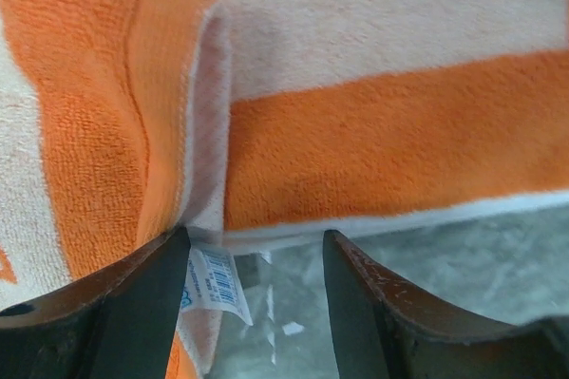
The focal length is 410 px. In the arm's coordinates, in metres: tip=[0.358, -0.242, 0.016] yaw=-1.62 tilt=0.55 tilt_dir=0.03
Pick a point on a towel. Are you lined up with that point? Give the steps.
Towel: at (356, 96)
Spot straight below the gripper: (253, 236)
Offset right in the image ≈ 0.033 m
Offset up in the image ≈ 0.051 m
Image right, in the arm's axes = (cos(yaw), sin(yaw)) = (cos(-1.62), sin(-1.62)) = (-0.049, -0.999)
Image up, in the arm's axes = (-sin(yaw), cos(yaw)) = (0.999, -0.049)
Move = offset right × image right + offset up × image up = 0.033 × (-0.049, -0.999) + 0.051 × (0.999, -0.049) = (0.049, -0.035) m
Goal = tip + move = (0.358, -0.242) + (0.049, -0.035) = (0.407, -0.277) m
Distance to move = √(0.049² + (-0.035)²) = 0.060 m
Lined up (within 0.02 m)? 0.060 ≥ 0.02, so no
